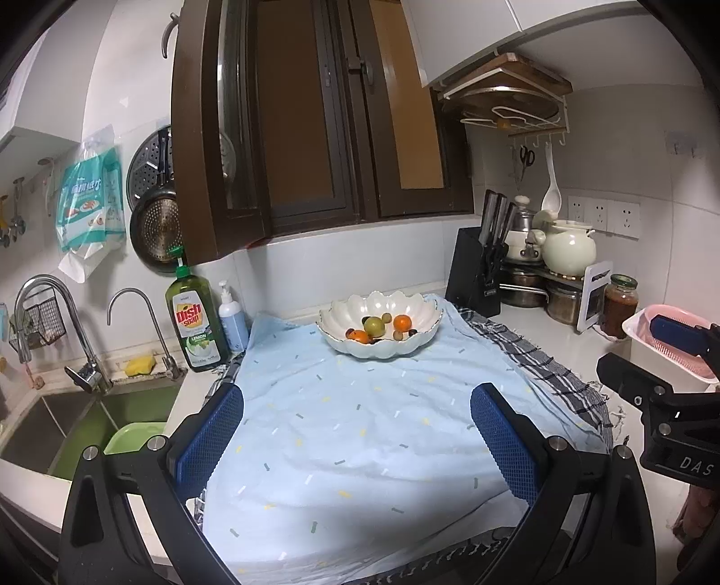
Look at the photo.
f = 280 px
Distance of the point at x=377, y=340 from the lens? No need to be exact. 57 cm, roughly.
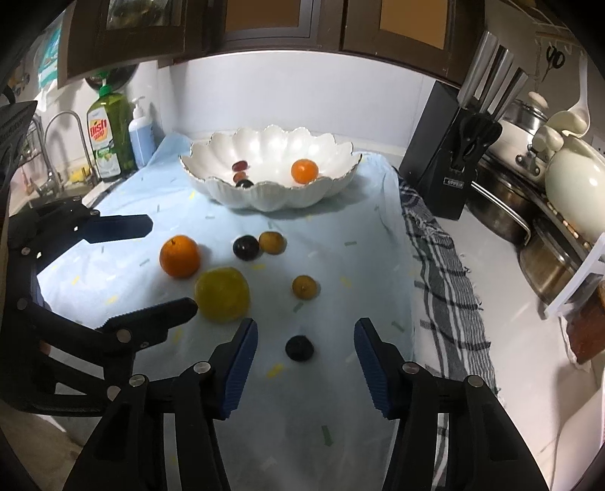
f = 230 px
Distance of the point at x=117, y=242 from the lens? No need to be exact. 24 cm, roughly.
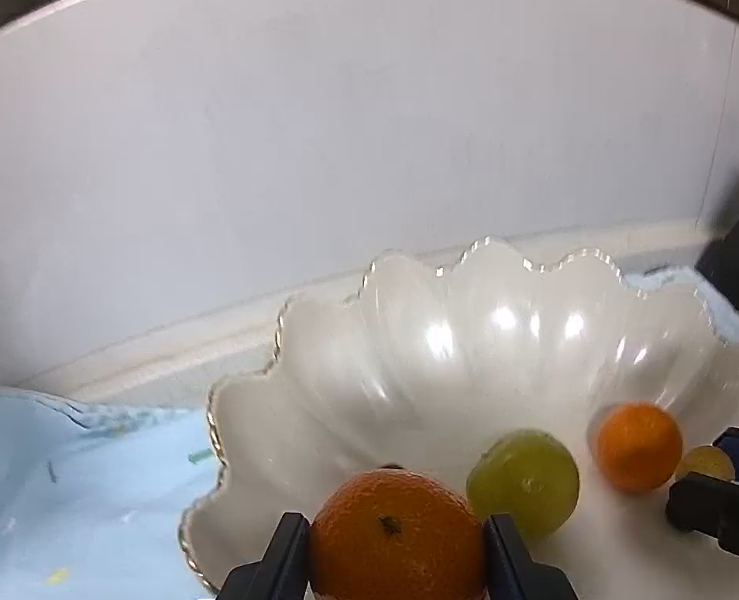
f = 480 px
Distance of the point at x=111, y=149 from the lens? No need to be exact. 19 cm, roughly.
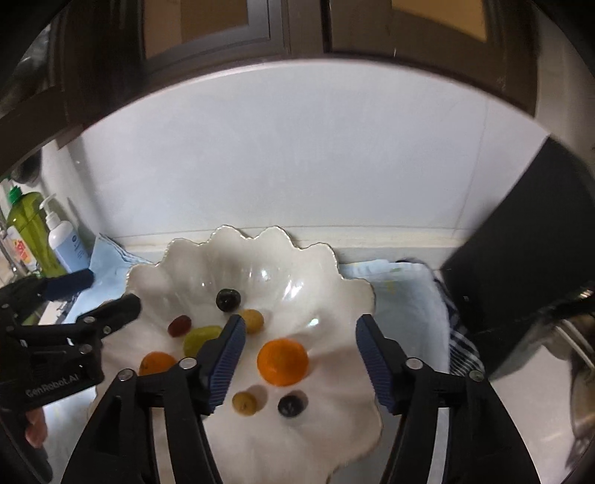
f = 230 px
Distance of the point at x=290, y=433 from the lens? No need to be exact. 15 cm, roughly.
